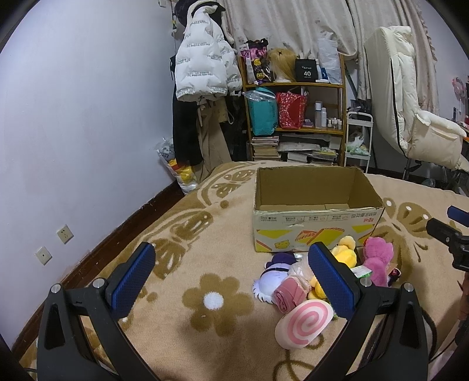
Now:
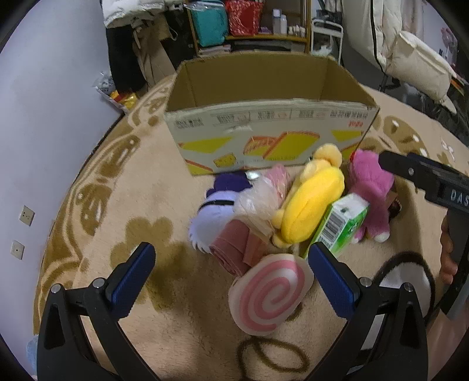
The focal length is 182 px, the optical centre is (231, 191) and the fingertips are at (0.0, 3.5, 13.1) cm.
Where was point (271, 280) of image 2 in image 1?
[307, 313]
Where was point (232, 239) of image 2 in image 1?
[288, 288]
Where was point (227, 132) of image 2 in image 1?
[288, 226]
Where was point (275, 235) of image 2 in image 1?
[310, 291]
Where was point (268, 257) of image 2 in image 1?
[306, 300]
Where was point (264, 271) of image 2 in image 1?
[304, 307]
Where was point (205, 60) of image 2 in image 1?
[273, 169]
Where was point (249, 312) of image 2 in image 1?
[293, 330]
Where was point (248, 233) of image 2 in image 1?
[297, 286]
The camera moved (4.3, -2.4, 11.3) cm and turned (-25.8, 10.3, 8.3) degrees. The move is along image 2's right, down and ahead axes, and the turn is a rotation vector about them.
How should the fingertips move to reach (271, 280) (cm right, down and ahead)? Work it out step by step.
In image 1: (307, 313)
Lens distortion: too large to triangulate
Depth by eye ≈ 12.6 cm
Right of the camera ≈ 3.0 cm
Down from the camera ≈ 7.0 cm
From the fingertips = (right, down, depth) - fingertips = (3.0, 7.0, 12.6) - (0.0, 3.5, 13.1) = (3.0, 3.5, -0.5) cm
Would the fingertips close on that exact spot? no
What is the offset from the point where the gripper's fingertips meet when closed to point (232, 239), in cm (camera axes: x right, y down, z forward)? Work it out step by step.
In image 1: (288, 288)
Lens distortion: too large to triangulate
Depth by eye ≈ 13.8 cm
Right of the camera = (x - centre x) · depth / focal length = (232 - 231) · 13.8 / 182 = 0.1 cm
Down from the camera = (y - centre y) · depth / focal length = (239 - 191) · 13.8 / 182 = 3.6 cm
From the fingertips = (right, down, depth) - fingertips = (0.1, 3.6, 13.8) - (0.0, 3.5, 13.1) = (0.1, 0.1, 0.7) cm
Would the fingertips close on that exact spot? maybe
